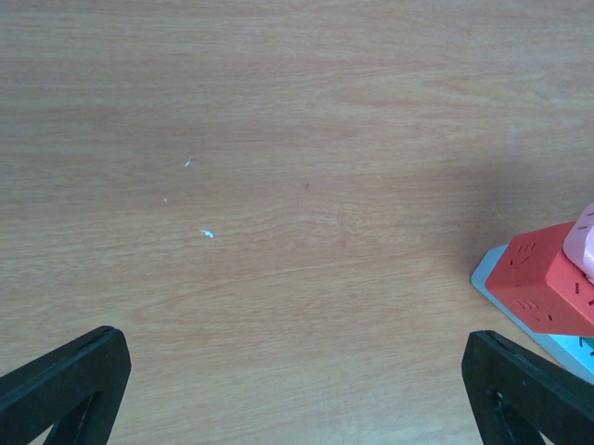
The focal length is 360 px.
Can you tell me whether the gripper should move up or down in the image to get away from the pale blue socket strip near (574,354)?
Up.
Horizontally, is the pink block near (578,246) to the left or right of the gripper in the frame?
Right.
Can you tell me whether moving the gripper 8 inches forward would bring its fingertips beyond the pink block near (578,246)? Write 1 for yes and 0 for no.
1
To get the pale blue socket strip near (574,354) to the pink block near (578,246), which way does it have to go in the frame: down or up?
Up.
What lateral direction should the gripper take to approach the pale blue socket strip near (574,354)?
Right.
